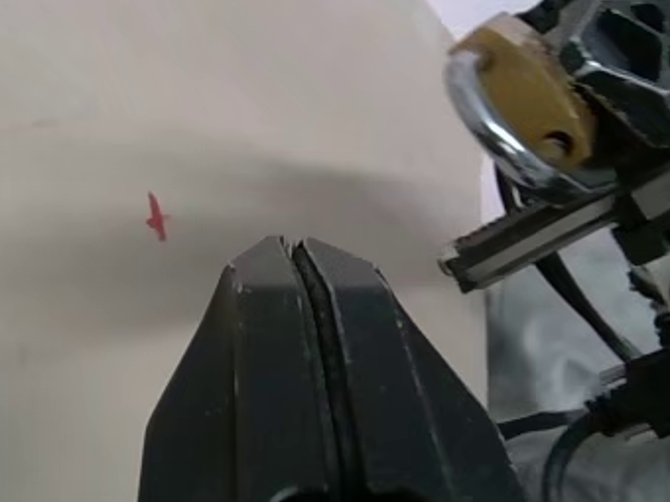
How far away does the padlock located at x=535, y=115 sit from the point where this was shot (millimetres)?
135 millimetres

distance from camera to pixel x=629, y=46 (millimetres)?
145 millimetres

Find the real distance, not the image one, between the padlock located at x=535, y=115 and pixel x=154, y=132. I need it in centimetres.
13.6 centimetres

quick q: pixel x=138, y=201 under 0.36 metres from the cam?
Yes

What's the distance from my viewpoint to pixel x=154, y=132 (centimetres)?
23.7 centimetres

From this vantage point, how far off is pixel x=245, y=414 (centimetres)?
6.5 centimetres

